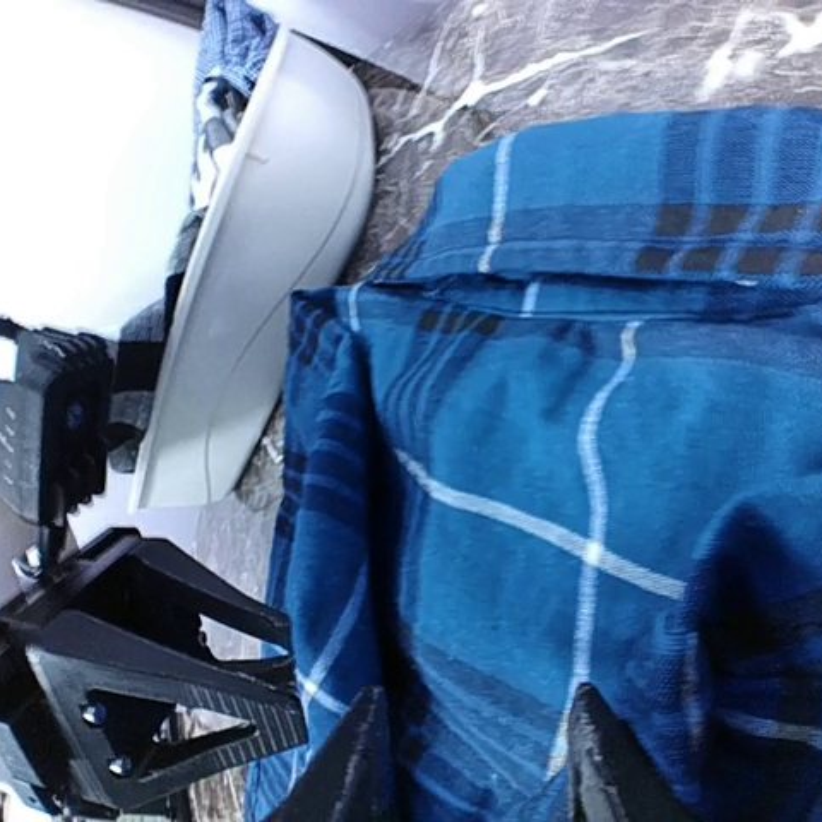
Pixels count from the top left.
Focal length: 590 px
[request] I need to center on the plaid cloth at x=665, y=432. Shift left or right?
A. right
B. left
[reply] A
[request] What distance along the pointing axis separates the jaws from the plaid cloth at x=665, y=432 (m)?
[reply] 0.011 m
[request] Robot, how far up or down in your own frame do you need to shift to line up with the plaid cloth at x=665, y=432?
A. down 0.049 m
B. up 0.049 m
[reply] B
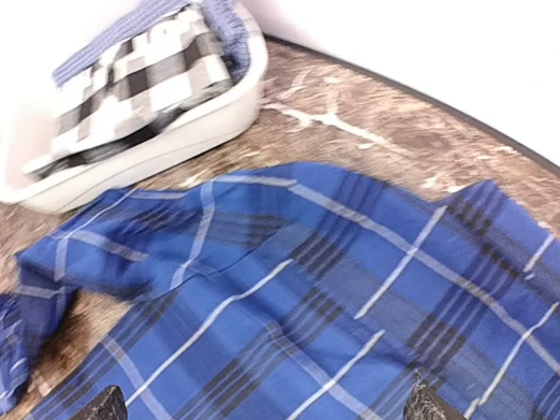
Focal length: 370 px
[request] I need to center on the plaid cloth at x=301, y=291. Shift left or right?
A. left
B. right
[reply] B
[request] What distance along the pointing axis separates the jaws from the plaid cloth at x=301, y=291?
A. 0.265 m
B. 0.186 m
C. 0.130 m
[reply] B
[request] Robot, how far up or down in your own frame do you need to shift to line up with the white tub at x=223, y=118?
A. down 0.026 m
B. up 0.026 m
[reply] B
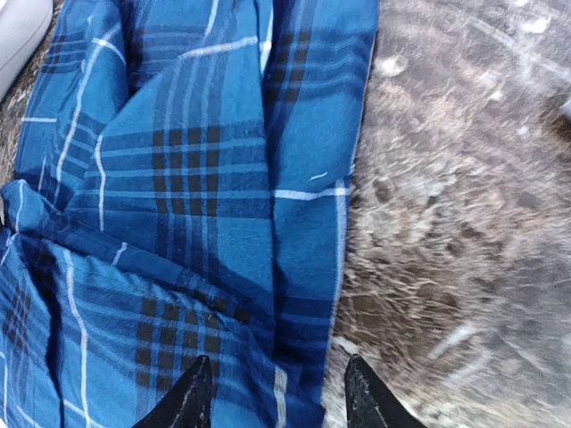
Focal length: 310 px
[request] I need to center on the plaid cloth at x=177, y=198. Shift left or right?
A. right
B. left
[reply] B
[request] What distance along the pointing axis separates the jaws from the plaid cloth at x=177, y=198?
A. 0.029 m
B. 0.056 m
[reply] B
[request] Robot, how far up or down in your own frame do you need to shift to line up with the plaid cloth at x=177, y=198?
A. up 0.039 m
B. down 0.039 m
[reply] A
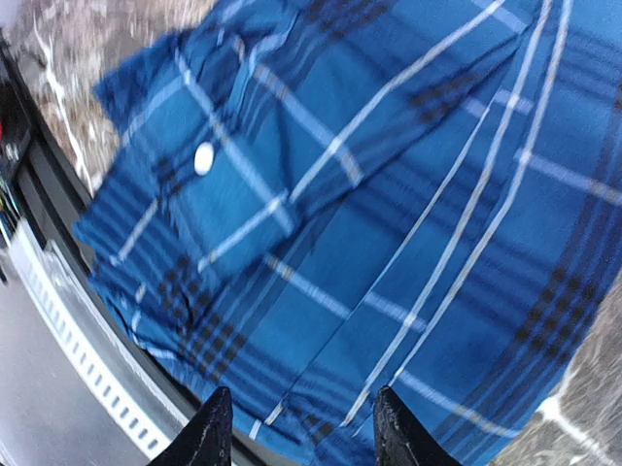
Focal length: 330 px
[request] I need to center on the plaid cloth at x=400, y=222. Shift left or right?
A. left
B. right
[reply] B
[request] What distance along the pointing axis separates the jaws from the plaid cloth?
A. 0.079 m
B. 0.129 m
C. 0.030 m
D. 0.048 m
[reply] A
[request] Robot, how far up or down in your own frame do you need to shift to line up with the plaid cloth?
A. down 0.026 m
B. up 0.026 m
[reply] B
